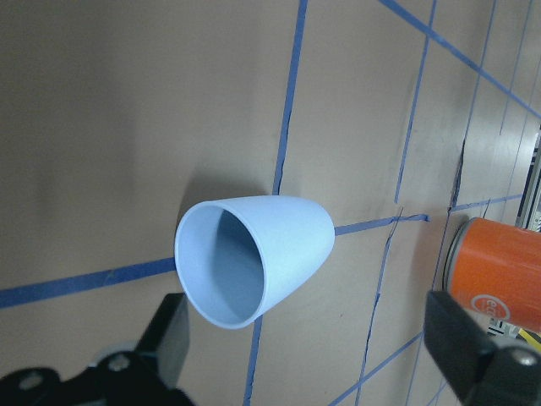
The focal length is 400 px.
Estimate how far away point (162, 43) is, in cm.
22.8
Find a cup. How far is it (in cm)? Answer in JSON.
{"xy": [247, 251], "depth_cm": 30.5}
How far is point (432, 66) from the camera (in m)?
0.510
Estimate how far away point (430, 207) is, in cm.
62.5
